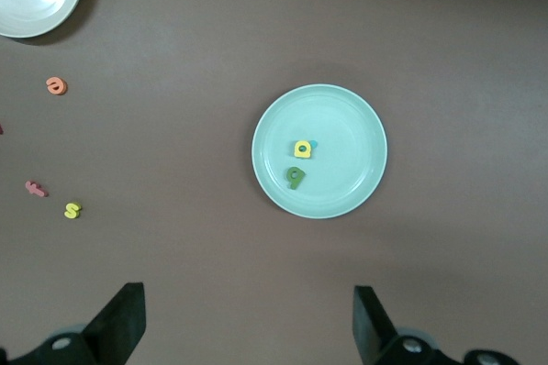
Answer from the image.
Forward gap along the approach axis between gripper tips and the blue plate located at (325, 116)?
(A) 38.1 cm (B) 16.7 cm (C) 25.3 cm
=> (A) 38.1 cm
Does the blue plate lie left or right of the jaws?
(A) right (B) left
=> (A) right
up or down, gripper frame, gripper line to the blue plate, how far
(A) down: 8.8 cm (B) up: 8.8 cm
=> (B) up: 8.8 cm
